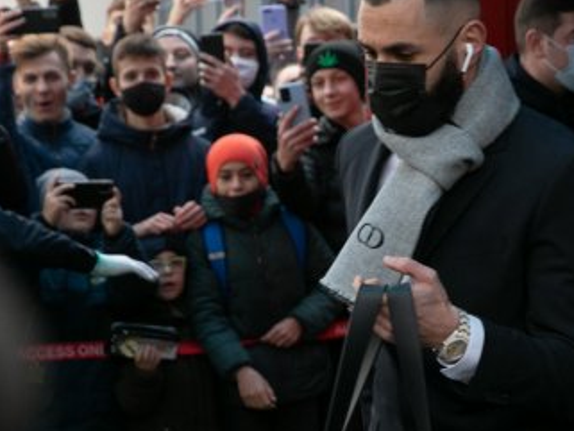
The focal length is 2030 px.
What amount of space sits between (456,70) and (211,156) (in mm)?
4011

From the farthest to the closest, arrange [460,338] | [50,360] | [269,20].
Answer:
[269,20] > [50,360] > [460,338]

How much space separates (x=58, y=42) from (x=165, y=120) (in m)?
0.68

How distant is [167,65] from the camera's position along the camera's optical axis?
1013 cm

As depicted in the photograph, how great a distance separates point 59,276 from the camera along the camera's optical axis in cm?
803

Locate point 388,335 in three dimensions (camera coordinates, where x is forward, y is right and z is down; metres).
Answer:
(4.00, 0.20, 0.24)

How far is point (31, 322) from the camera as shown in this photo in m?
8.05

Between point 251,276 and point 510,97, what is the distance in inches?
155

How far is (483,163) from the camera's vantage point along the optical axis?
4305 millimetres

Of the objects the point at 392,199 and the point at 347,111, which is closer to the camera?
the point at 392,199

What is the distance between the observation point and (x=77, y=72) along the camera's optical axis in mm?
11192

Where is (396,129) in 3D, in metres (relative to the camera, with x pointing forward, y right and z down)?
(4.32, 0.23, -0.18)

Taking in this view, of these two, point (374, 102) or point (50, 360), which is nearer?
point (374, 102)

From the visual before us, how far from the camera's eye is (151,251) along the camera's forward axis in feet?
27.6

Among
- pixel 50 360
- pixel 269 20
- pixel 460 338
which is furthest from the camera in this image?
pixel 269 20

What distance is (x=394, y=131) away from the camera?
14.2 feet

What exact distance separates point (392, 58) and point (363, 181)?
42 cm

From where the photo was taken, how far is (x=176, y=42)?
1068cm

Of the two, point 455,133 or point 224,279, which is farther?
point 224,279

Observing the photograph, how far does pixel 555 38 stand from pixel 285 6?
5.45 meters

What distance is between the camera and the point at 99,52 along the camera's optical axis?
562 inches

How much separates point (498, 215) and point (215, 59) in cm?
510

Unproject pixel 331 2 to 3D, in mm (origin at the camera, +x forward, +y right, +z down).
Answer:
(25130, 551, -2630)
